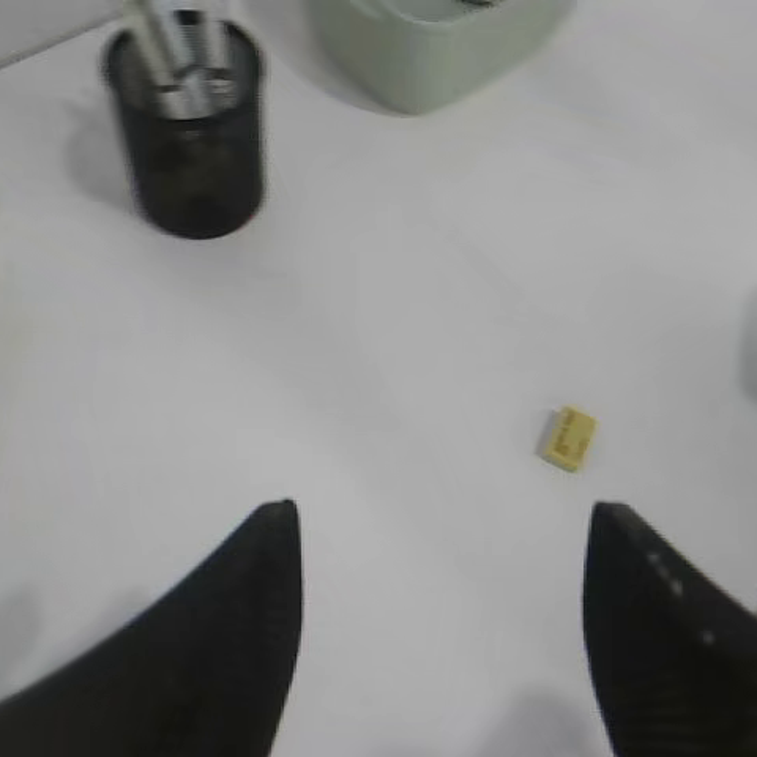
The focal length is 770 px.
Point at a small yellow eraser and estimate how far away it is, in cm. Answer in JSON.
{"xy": [568, 442], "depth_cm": 43.6}
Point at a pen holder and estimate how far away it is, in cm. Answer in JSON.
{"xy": [196, 166], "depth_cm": 42.1}
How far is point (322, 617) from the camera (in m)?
0.383
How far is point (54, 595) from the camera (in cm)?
36.9
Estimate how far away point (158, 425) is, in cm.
41.5
